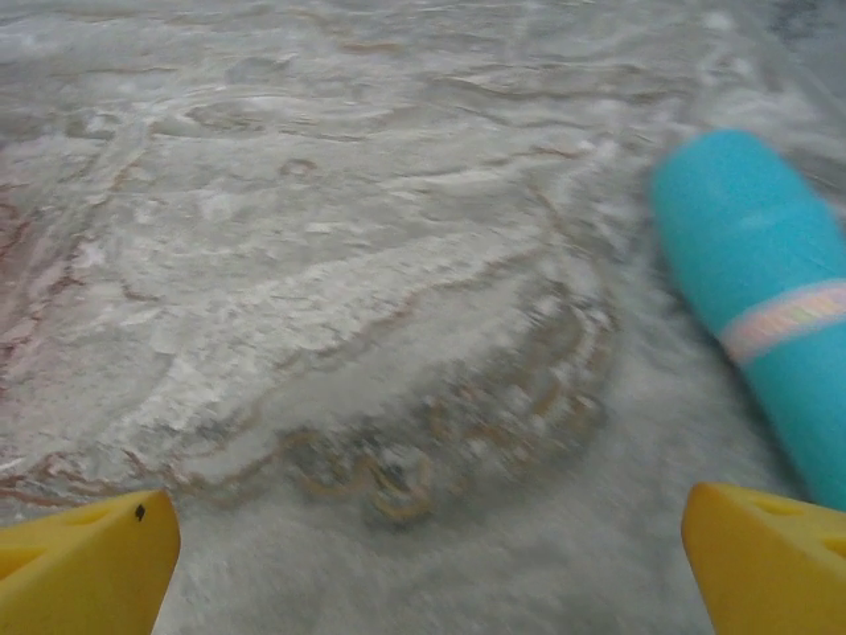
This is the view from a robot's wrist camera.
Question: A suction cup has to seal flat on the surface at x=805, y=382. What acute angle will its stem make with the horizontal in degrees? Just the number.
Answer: 27

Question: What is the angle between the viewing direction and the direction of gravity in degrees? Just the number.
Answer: 32

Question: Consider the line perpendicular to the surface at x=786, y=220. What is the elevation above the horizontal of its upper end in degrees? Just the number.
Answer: 73

